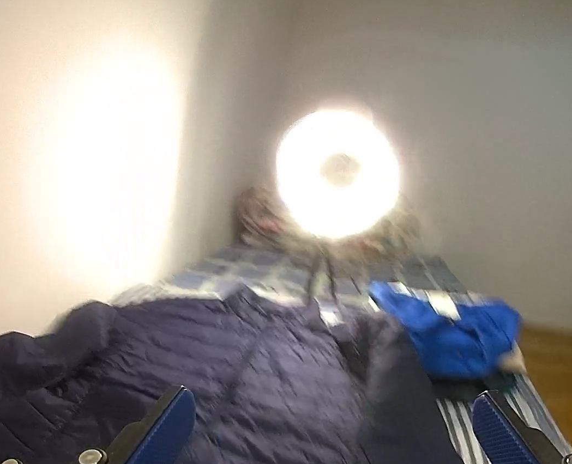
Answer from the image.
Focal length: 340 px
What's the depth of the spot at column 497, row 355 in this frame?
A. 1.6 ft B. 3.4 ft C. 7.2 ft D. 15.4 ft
A
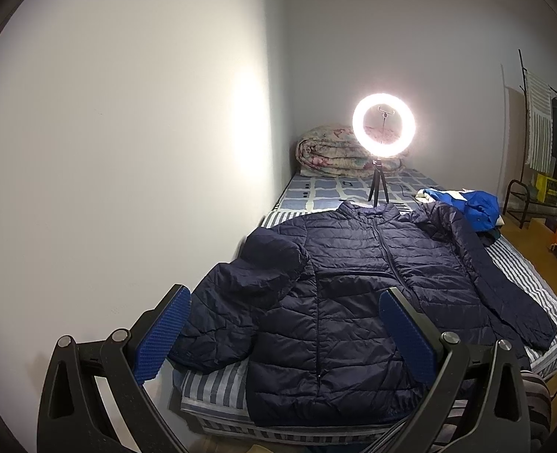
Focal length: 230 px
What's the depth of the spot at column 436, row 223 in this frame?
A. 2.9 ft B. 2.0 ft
B
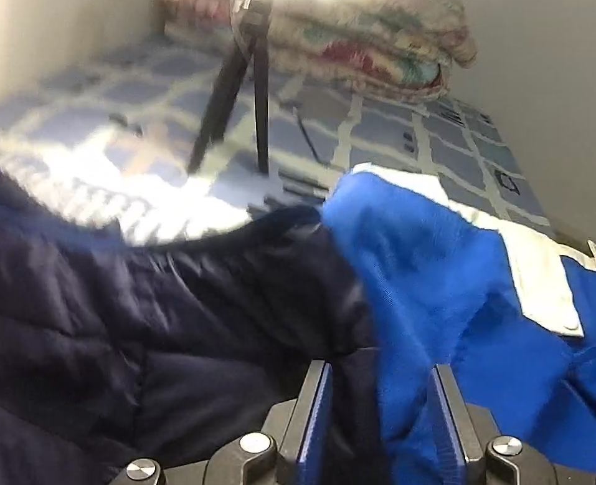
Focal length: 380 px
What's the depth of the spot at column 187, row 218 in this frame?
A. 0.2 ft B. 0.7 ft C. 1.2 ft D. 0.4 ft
C
